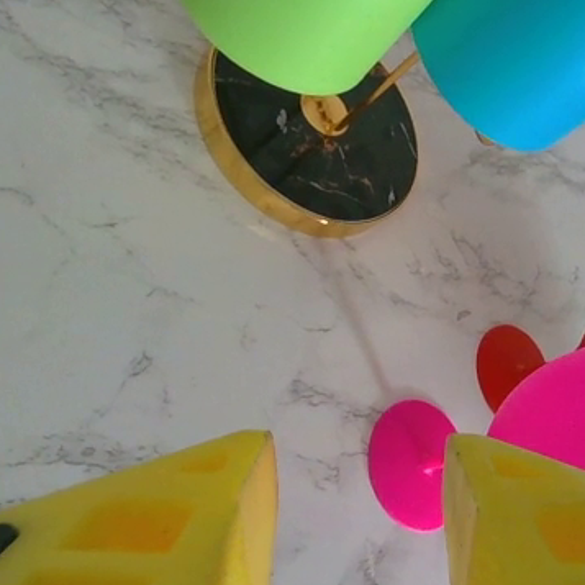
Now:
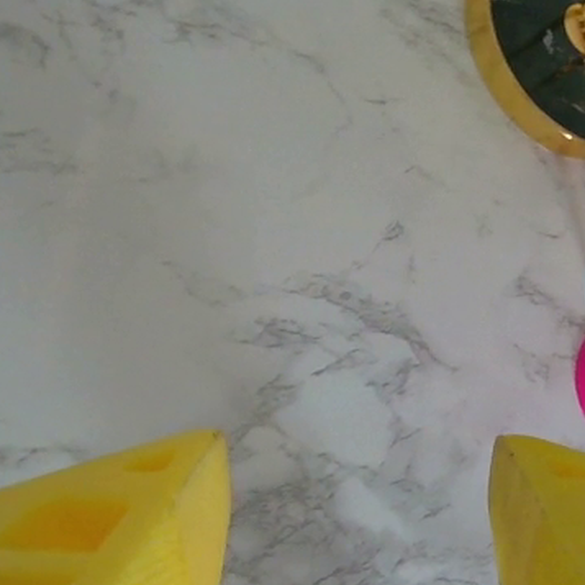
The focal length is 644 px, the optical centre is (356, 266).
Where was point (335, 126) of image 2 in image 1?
[54, 262]
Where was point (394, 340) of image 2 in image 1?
hidden
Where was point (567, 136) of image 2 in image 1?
[323, 222]
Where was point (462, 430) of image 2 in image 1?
hidden
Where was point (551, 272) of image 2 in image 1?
[327, 368]
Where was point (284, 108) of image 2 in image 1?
out of view
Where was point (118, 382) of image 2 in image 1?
out of view
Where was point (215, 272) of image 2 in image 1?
out of view
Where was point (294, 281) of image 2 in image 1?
[19, 450]
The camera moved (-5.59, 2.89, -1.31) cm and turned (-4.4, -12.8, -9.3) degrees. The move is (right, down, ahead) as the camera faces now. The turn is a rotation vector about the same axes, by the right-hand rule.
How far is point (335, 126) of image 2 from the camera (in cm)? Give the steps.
In image 1: (54, 262)
Lens distortion: small
Corrected for the turn = (54, 262) rotated by (4.4, 12.8, 9.3) degrees = (222, 180)
Shift in x = 222 - 335 = -113 px
Pixels from centre = 222 - 356 = -134 px
Depth = (focal length * move right - pixels from centre * move ahead) / shift = (644 * (-5.59) - (-134) * (-1.31)) / (-113) = (-3599.96 - 175.54) / (-113) = -3775.5 / (-113) = 33.4 cm
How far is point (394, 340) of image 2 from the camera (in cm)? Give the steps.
In image 1: hidden, so can't triangulate
Estimated depth: about 32.1 cm
